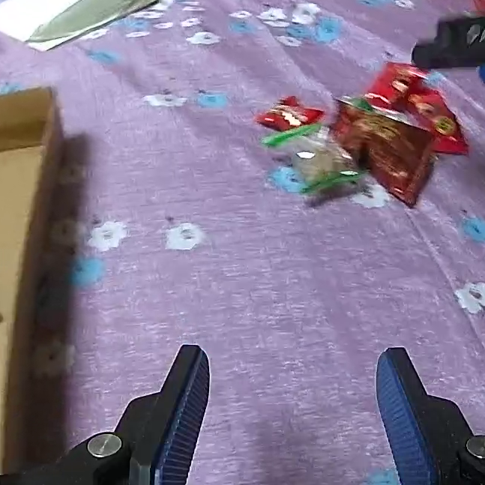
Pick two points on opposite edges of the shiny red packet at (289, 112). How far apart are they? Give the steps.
True size ≈ 3.5 cm
Edges: (256, 121), (309, 107)
Size in the image = √((309 − 256)² + (121 − 107)²) = 55 px
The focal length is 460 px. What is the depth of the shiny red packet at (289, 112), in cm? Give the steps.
Depth = focal length × true size / size in the image = 460 × 3.5 / 55 = 29.3 cm
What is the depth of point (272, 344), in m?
0.195
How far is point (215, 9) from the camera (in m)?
0.400
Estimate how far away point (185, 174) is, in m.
0.256
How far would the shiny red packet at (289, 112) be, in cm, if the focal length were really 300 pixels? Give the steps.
Depth = focal length × true size / size in the image = 300 × 3.5 / 55 = 19.1 cm
